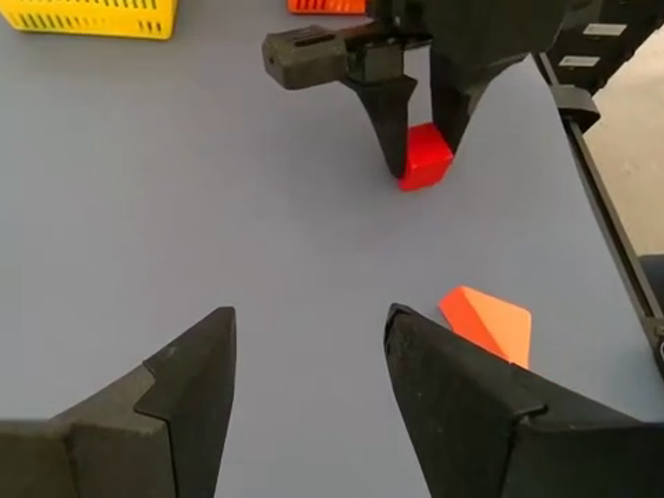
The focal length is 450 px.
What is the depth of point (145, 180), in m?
0.297
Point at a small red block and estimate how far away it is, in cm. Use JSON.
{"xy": [429, 154], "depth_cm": 28.0}
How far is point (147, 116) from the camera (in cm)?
32.3
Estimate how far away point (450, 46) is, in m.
0.195
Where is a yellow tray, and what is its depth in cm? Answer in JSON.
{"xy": [114, 21], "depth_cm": 34.0}
